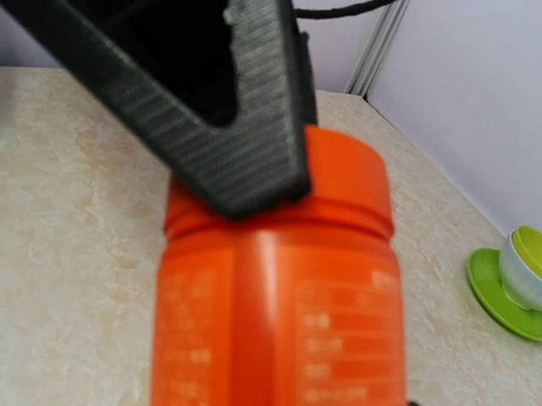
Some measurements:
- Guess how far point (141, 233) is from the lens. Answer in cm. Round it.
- approximately 40 centimeters
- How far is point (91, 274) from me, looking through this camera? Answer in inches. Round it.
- approximately 14 inches
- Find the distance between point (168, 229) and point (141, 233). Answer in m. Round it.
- approximately 0.33 meters
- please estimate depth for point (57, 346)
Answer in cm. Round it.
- approximately 28 centimeters
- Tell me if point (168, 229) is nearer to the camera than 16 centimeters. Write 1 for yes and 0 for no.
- 1
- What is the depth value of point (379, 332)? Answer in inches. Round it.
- approximately 3 inches
